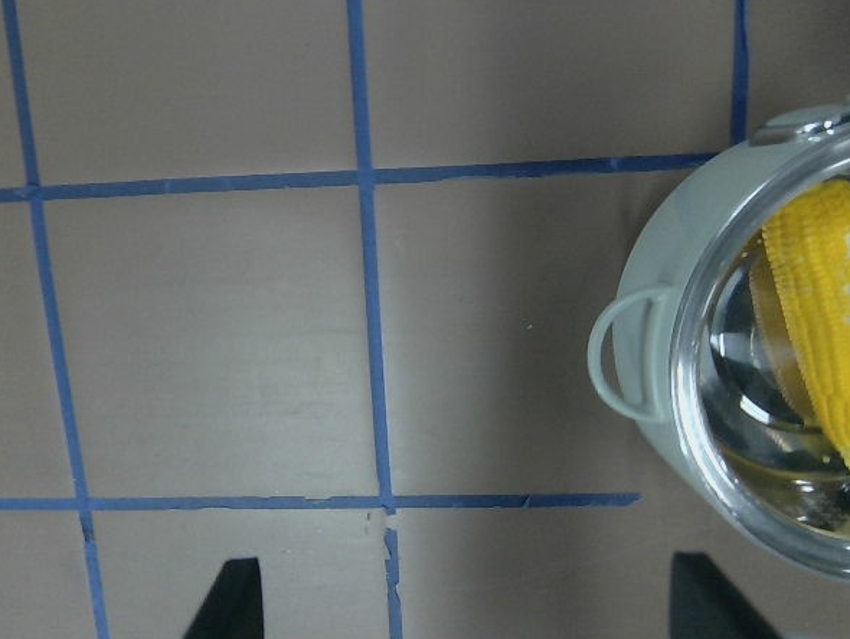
(1) whats the distance gripper tips -> the pot handle at [646, 411]
Use meters. Digits only.
Solution: 0.229
(2) what's the in-plane offset to the corn at [816, 235] from the tool tip's line
Use meters.
Solution: 0.210 to the right, 0.088 up
(3) In gripper-forward terms, how far away is the corn at [816, 235] from the tips (meters)? Digits only.
Solution: 0.212
